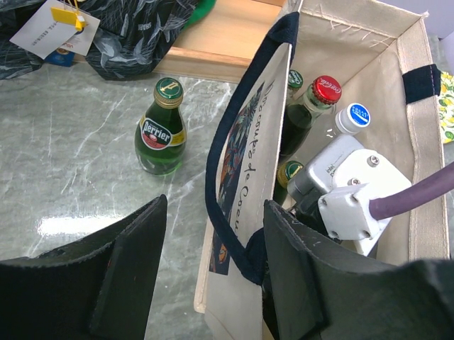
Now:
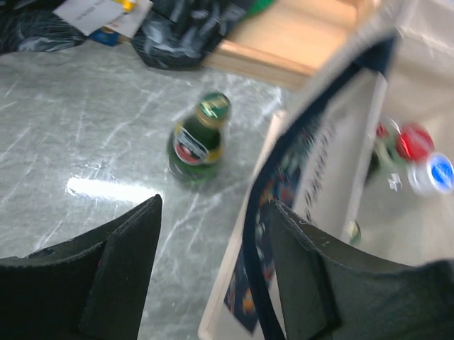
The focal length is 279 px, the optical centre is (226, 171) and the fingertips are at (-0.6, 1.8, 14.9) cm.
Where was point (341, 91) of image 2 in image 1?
[268, 65]
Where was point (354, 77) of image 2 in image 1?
[276, 52]
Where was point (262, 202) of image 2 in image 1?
[224, 175]
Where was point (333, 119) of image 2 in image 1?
[266, 91]
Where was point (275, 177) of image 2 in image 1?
[231, 152]
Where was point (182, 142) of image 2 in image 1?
[147, 130]
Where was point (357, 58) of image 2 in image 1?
[273, 36]
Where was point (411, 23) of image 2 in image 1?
[310, 5]
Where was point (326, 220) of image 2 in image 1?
[262, 163]
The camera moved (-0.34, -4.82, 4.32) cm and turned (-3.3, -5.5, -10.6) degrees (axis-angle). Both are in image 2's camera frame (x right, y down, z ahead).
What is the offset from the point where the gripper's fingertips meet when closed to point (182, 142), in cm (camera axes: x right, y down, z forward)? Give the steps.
In image 1: (147, 130)
Lens distortion: small
Without the rotation = (147, 130) rotated by (3.3, 5.5, 10.6) degrees = (185, 103)
Parallax in y = 103 - 142 = -39 px
Pixels from centre = 103 - 171 = -68 px
Depth = (focal length · move down - pixels from centre · move ahead) / parallax = (279 · (-4.82) - (-68) · 4.32) / (-39) = (-1344.78 - (-293.76)) / (-39) = -1051.02 / (-39) = 26.9 cm
Right of the camera = (x - centre x) · depth / focal length = (182 - 226) · 26.9 / 279 = -4.2 cm
Down from the camera = (y - centre y) · depth / focal length = (142 - 171) · 26.9 / 279 = -2.8 cm
From the fingertips = (right, down, depth) - fingertips = (-4.2, -2.8, 26.9) - (-0.6, 1.8, 14.9) = (-3.6, -4.6, 12.0) cm
Between the fingers? no
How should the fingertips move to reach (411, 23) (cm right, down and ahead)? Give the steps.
In image 1: (310, 5)
Lens distortion: small
Without the rotation = (310, 5) rotated by (3.3, 5.5, 10.6) degrees = (377, -2)
Parallax in x = 377 - 411 = -34 px
Pixels from centre = 377 - 226 = 151 px
Depth = (focal length · move right - pixels from centre · move ahead) / parallax = (279 · (-0.34) - 151 · 4.32) / (-34) = (-94.86 - 652.32) / (-34) = -747.18 / (-34) = 22.0 cm
Right of the camera ≈ 14.8 cm
Down from the camera ≈ -11.9 cm
From the fingertips = (right, down, depth) - fingertips = (14.8, -11.9, 22.0) - (-0.6, 1.8, 14.9) = (15.4, -13.7, 7.1) cm
Between the fingers? no
